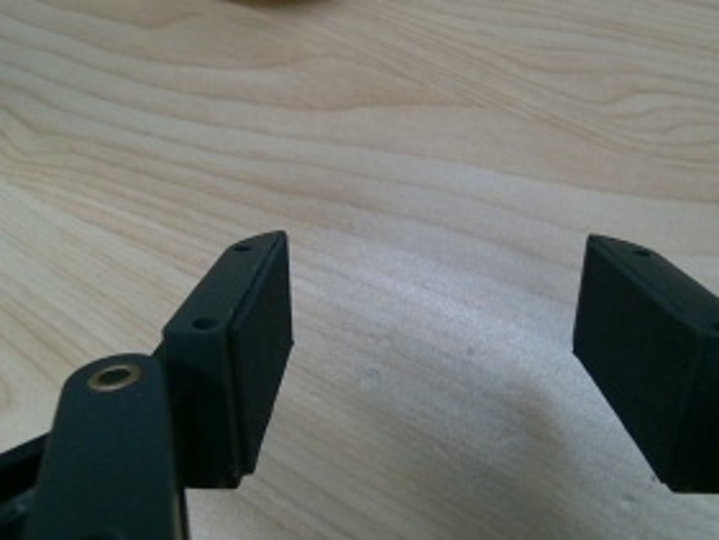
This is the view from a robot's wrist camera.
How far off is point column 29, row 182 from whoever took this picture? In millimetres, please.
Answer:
That's 169 millimetres.
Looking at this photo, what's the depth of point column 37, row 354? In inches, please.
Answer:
I'd say 5.6 inches.
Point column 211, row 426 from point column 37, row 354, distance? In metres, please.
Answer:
Around 0.091 metres.
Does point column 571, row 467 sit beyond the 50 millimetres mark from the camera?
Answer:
Yep.
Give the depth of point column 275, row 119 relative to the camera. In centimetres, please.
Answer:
The depth is 16.9 centimetres.
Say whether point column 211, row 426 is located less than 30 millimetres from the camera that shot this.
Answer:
Nope.
